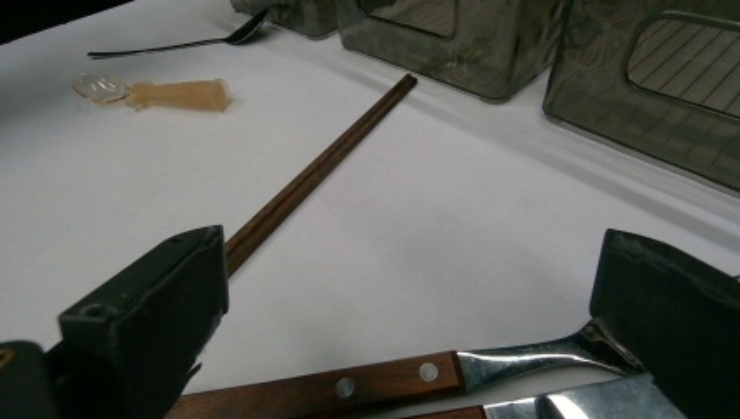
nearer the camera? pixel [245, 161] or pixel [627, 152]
Pixel [627, 152].
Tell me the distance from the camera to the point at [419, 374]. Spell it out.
One hundred twenty millimetres.
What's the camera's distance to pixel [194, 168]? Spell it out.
Two hundred twenty-four millimetres.
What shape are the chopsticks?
Long, thin and straight
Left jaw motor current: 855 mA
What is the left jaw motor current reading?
The left jaw motor current is 855 mA.
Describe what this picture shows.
A gripper's two dark jaws are over a white surface with wooden-handled metal utensils, chopsticks, a spoon, a small tan-handled item and some see-through containers.
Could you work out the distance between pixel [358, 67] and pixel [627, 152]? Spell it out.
One hundred seventy-nine millimetres.
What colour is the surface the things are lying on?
White
